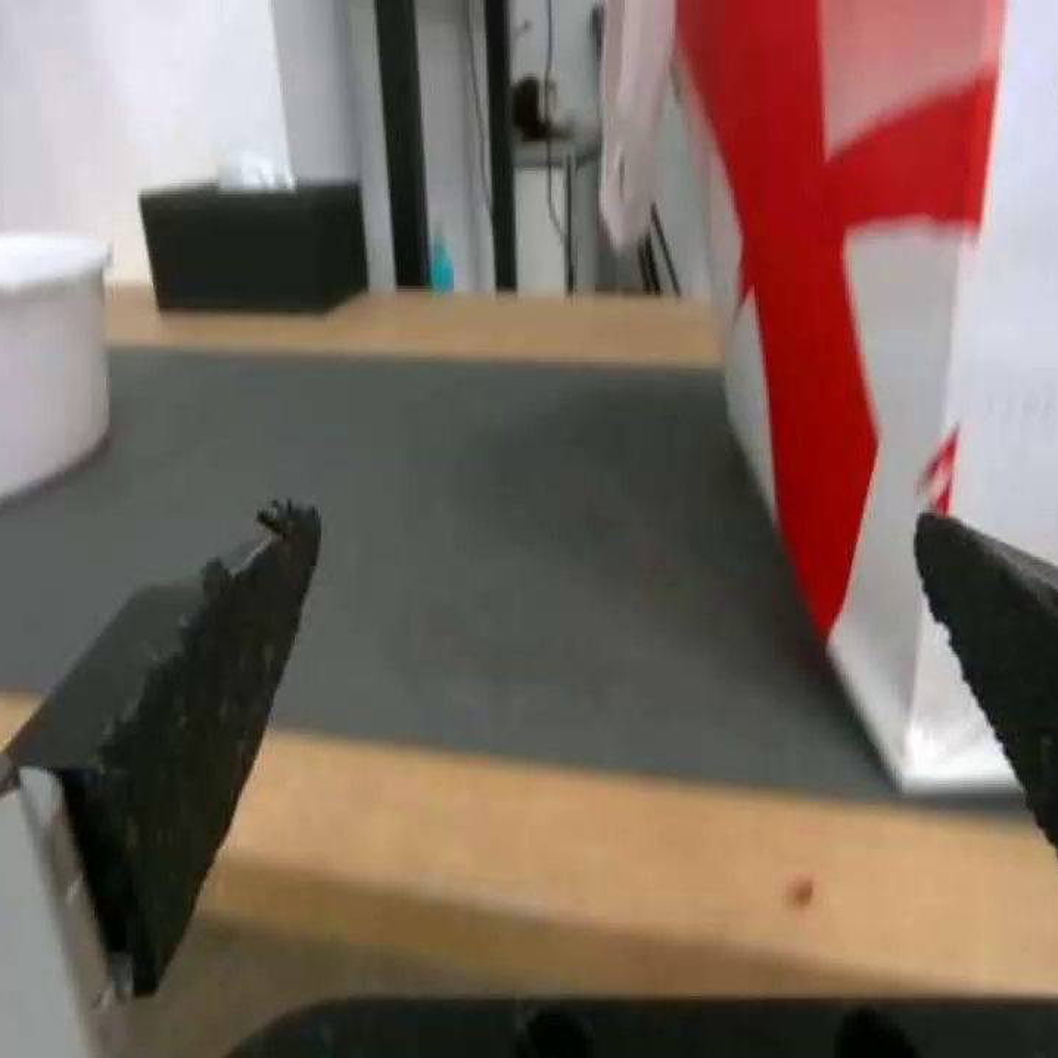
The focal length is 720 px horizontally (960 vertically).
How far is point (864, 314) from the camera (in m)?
0.228
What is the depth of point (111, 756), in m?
0.072
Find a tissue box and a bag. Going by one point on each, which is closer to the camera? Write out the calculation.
Tissue box: pixel (229, 248), depth ≈ 77.2 cm
Bag: pixel (989, 218), depth ≈ 19.6 cm
Depths: 19.6 < 77.2
Closer to the camera: bag
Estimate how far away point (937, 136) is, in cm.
19.9
